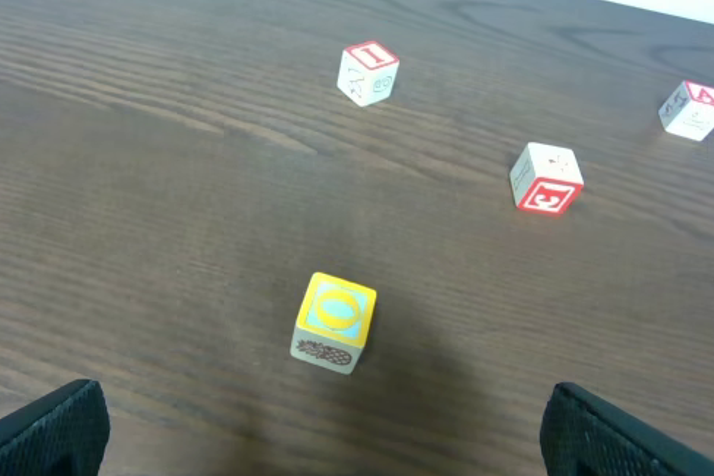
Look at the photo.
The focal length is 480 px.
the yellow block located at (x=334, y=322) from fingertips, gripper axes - right by 1 centimetre, down by 5 centimetres and forward by 9 centimetres
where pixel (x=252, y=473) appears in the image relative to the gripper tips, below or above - below
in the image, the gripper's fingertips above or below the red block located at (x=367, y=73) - below
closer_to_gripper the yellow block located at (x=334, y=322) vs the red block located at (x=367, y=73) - the yellow block
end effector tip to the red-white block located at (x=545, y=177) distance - 24 centimetres
